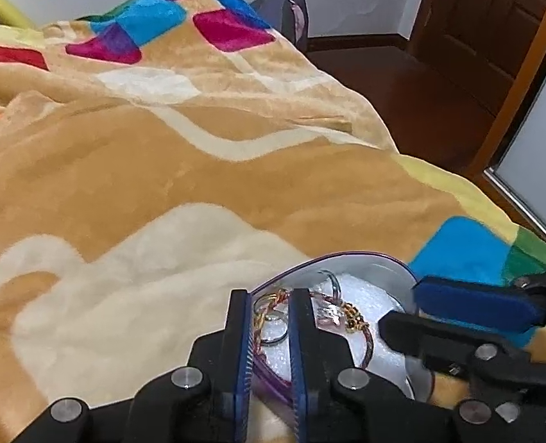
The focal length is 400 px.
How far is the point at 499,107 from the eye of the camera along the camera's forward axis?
5.167ft

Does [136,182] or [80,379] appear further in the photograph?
[136,182]

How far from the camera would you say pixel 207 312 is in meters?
0.207

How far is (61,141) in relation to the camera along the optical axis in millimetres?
237

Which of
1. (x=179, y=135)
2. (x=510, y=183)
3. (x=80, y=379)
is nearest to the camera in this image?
(x=80, y=379)

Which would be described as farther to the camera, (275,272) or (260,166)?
(260,166)

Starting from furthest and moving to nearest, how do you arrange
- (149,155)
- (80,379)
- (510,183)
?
1. (510,183)
2. (149,155)
3. (80,379)

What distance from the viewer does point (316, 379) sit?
8.2 cm

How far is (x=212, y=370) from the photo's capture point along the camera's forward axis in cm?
8.5

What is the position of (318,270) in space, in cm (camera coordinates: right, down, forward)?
(2.4, 2.5, 20.3)

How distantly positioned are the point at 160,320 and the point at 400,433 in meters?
0.159

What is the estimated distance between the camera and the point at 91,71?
48.1 centimetres

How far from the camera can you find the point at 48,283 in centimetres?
19.5

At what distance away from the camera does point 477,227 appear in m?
0.271

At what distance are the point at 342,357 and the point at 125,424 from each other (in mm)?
53

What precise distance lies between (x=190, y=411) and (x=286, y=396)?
94 mm

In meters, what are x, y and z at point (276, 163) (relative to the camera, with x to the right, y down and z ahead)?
(0.002, -0.042, 0.284)

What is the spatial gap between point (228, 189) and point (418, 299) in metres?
0.146

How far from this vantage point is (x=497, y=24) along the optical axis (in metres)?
1.414

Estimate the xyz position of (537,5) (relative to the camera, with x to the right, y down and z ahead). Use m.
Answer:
(1.119, -0.895, 1.198)

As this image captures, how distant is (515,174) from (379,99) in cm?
68.9

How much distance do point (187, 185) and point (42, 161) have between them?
100 millimetres

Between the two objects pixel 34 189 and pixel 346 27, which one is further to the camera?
pixel 346 27
